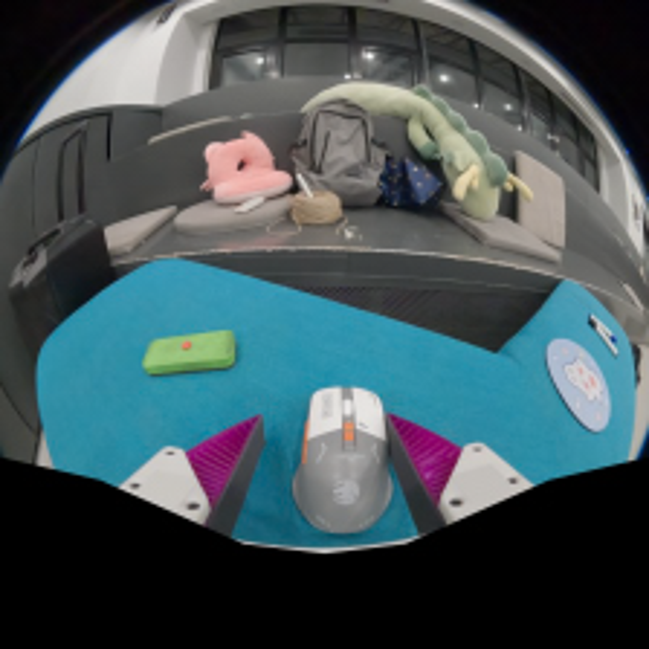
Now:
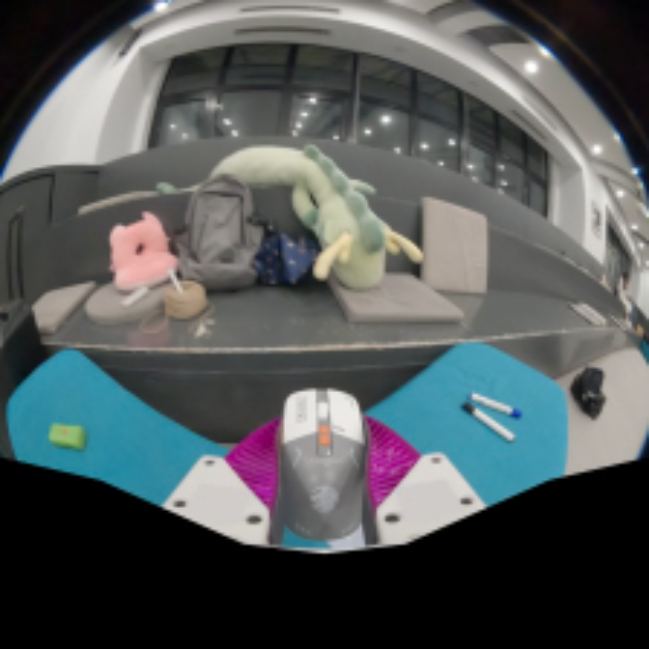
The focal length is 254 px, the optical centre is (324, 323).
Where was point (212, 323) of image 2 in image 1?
[356, 229]
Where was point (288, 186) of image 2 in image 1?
[403, 118]
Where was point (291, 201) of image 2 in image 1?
[407, 132]
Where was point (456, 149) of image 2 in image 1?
[519, 115]
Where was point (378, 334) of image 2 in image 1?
[511, 258]
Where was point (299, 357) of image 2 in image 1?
[459, 266]
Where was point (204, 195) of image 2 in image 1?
[324, 113]
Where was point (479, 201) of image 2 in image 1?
[548, 165]
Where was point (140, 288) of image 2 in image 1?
[254, 197]
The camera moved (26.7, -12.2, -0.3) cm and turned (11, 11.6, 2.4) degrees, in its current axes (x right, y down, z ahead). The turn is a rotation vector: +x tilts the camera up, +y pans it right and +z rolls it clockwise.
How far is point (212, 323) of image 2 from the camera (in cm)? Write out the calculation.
In image 1: (356, 229)
Lens distortion: too large to triangulate
Depth by eye ~ 68.8 cm
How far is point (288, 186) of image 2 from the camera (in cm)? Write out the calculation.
In image 1: (403, 118)
Lens distortion: too large to triangulate
Depth by eye ~ 93.3 cm
